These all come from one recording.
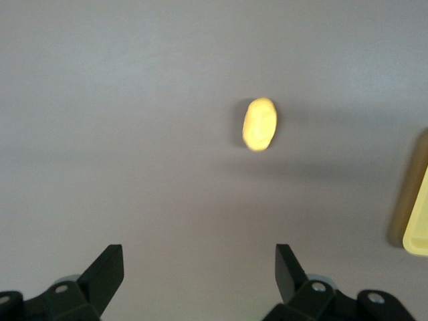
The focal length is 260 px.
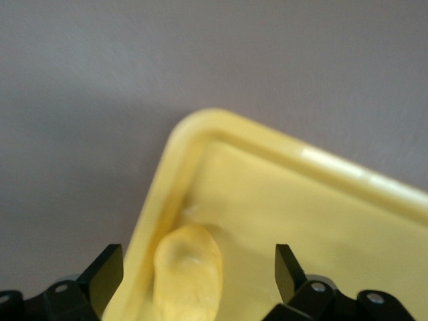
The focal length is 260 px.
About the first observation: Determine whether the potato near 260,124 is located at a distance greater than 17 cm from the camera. Yes.
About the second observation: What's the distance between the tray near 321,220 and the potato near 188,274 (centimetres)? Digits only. 11.8
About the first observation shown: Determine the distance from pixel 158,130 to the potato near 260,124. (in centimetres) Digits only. 19.8
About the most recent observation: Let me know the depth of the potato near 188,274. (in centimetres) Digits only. 18.7
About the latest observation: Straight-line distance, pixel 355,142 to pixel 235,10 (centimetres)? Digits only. 14.7
